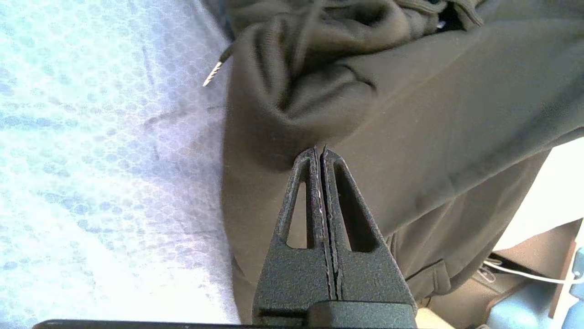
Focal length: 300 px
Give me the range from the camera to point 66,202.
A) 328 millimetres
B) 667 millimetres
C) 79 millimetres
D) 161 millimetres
D
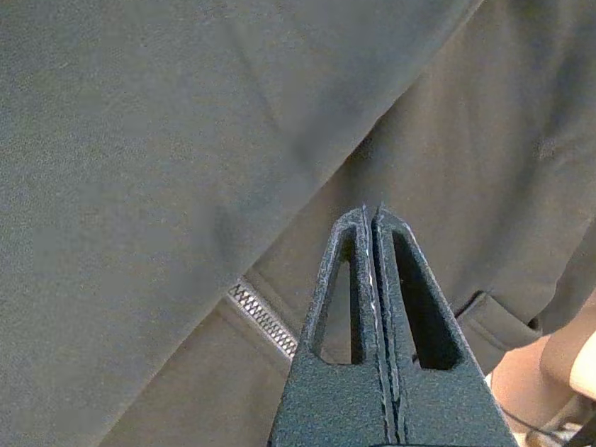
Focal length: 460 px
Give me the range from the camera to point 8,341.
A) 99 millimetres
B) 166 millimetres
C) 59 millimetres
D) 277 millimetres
B
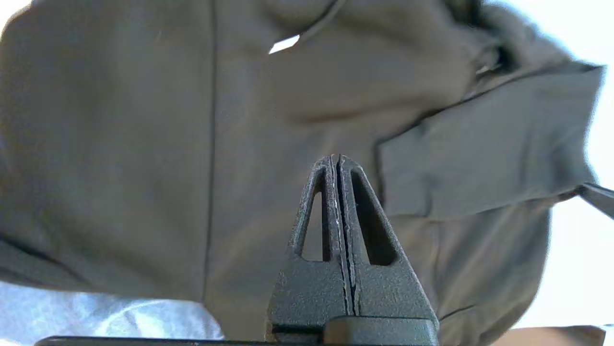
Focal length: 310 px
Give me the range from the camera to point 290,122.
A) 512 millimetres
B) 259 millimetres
B
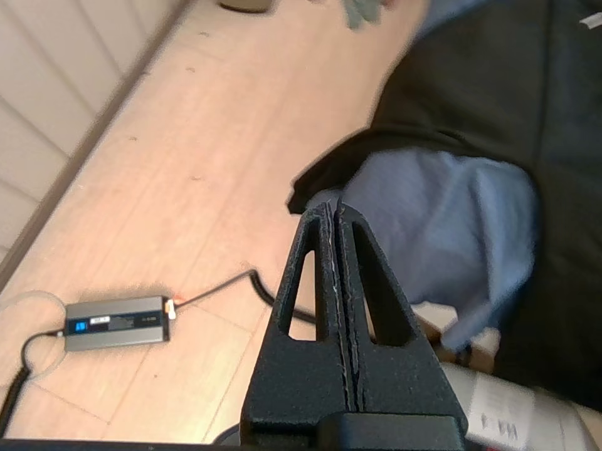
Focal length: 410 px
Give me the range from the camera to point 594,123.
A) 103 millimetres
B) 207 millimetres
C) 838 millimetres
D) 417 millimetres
D
